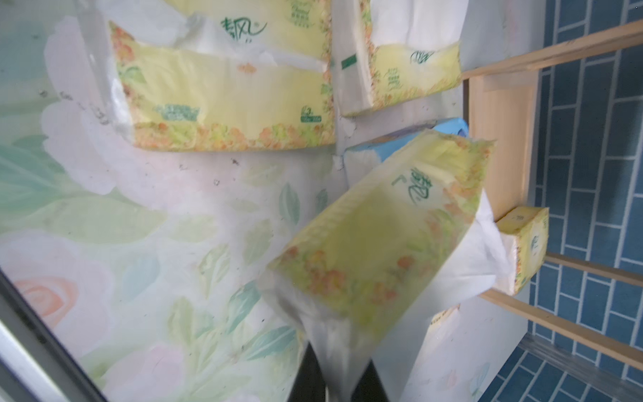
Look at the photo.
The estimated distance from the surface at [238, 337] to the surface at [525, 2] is 58cm.
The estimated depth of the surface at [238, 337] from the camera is 21cm.
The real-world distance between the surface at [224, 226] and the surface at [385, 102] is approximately 16cm.
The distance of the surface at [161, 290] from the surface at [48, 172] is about 9cm.
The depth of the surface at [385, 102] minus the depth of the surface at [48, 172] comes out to 6cm.
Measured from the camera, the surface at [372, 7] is 17cm away.
